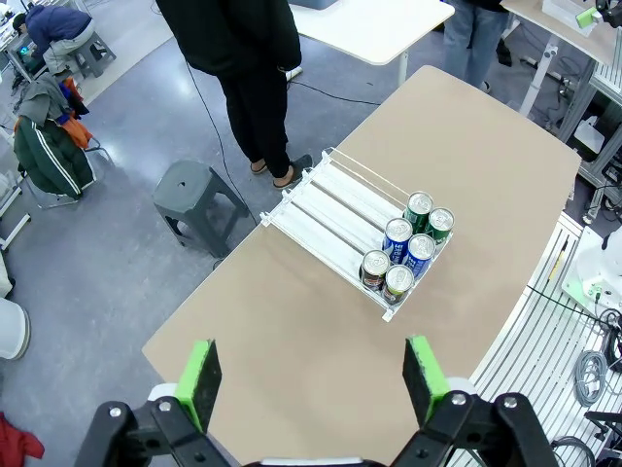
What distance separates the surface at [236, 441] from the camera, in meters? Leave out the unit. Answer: 0.637
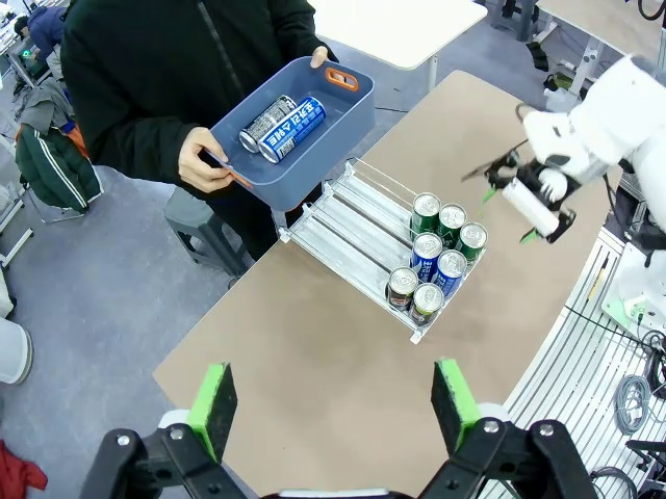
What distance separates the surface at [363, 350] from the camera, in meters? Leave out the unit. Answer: 0.721
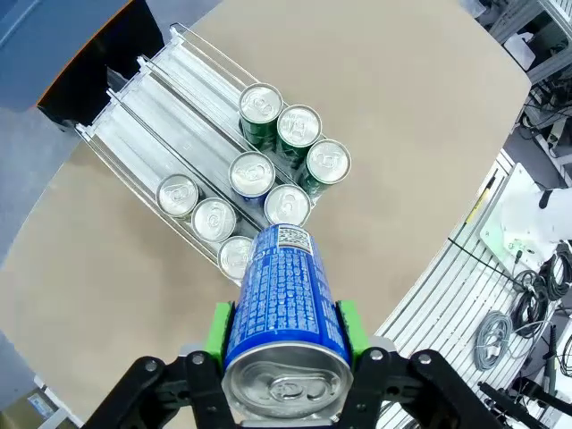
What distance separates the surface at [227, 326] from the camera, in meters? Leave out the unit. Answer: 0.127
